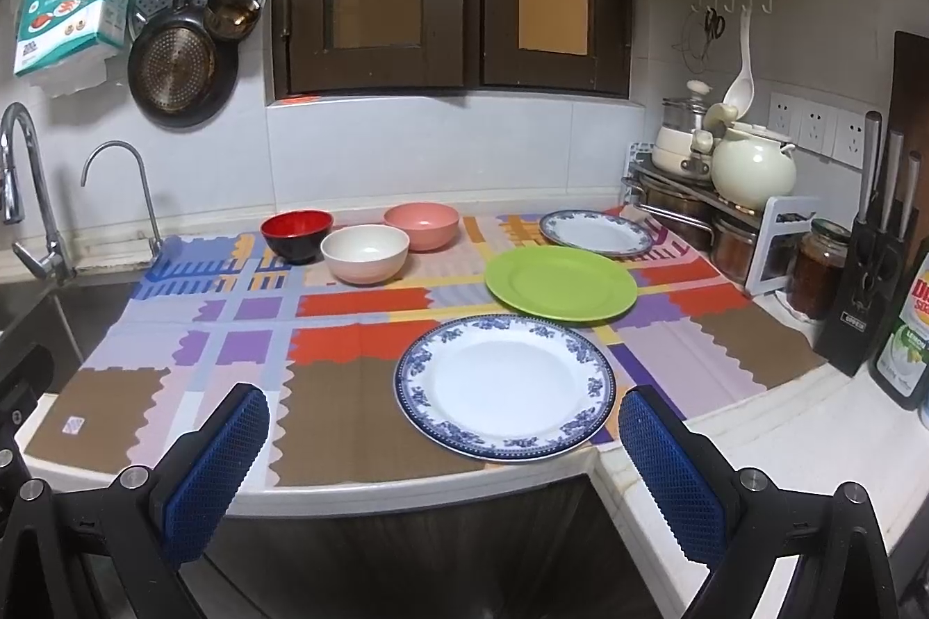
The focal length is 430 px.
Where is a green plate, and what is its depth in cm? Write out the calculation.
Pixel: (543, 281)
Edges: (485, 274), (637, 293)
Apparent size = √((637 - 485)² + (293 - 274)²) = 153 px
Real size ≈ 21.0 cm
Distance from the camera = focal length × real size / apparent size = 430 × 21.0 / 153 = 59.0 cm
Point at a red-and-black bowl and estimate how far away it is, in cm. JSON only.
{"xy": [296, 243], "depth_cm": 60.1}
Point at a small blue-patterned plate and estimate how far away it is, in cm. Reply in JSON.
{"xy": [500, 388], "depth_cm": 39.8}
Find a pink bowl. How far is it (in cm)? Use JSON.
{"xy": [431, 230], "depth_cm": 64.5}
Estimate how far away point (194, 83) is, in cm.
57.7
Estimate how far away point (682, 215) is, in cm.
68.9
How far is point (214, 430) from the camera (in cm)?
8.1
